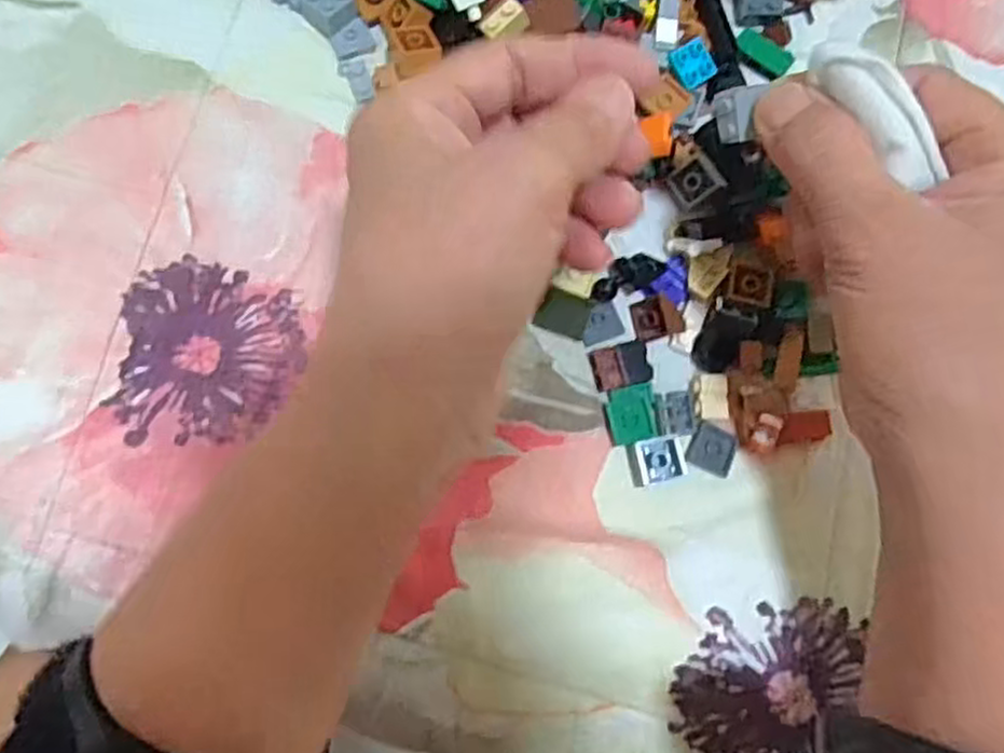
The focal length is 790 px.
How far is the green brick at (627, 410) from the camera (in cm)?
29.0
